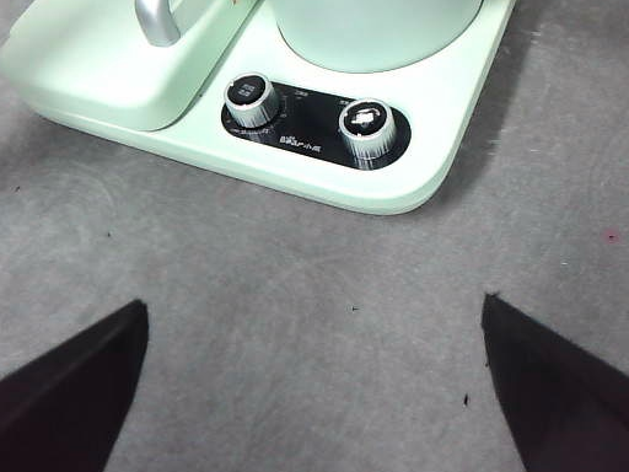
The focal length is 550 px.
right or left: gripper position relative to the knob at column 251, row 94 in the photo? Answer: right
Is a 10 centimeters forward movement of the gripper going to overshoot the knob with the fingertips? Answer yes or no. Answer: no
